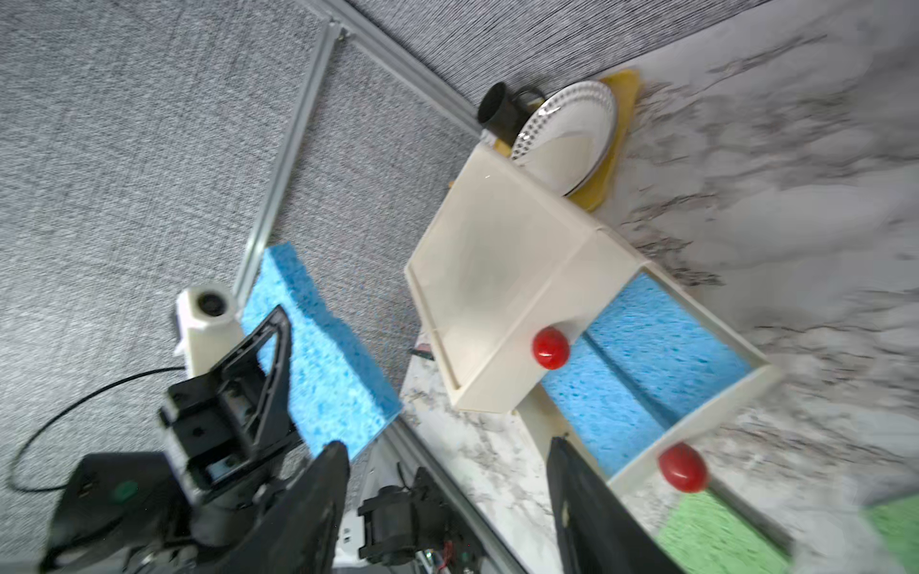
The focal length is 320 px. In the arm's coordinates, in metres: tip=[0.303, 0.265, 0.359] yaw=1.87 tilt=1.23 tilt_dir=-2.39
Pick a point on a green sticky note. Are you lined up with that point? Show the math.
Green sticky note: pixel (706, 539)
Spot straight below the gripper: (761, 483)
Offset right in the image ≈ -0.050 m
Offset up in the image ≈ -0.039 m
Image right, in the arm's axes = (cos(yaw), sin(yaw)) = (cos(1.87), sin(1.87)) = (-0.295, 0.956)
Image up, in the arm's axes = (-sin(yaw), cos(yaw)) = (-0.956, -0.295)
Move = offset right · image right + offset up · image up = -0.050 · (-0.295, 0.956) + (-0.039) · (-0.956, -0.295) = (0.052, -0.036) m
New position = tip + move = (0.303, 0.265) + (0.052, -0.036) = (0.355, 0.229) m
Length of the move = √(0.052² + (-0.036)²) = 0.063 m
Lined up (within 0.02 m)? 0.063 ≥ 0.02, so no
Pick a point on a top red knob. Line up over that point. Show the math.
Top red knob: pixel (550, 343)
Spot straight below the gripper: (761, 483)
Offset right in the image ≈ -0.055 m
Offset up in the image ≈ 0.085 m
Image right, in the arm's axes = (cos(yaw), sin(yaw)) = (cos(1.87), sin(1.87)) = (-0.295, 0.956)
Image up, in the arm's axes = (-sin(yaw), cos(yaw)) = (-0.956, -0.295)
Move = offset right · image right + offset up · image up = -0.055 · (-0.295, 0.956) + 0.085 · (-0.956, -0.295) = (-0.065, -0.078) m
New position = tip + move = (0.303, 0.265) + (-0.065, -0.078) = (0.238, 0.187) m
Length of the move = √((-0.065)² + (-0.078)²) = 0.102 m
Lined up before moving (within 0.02 m)? 0.102 ≥ 0.02, so no
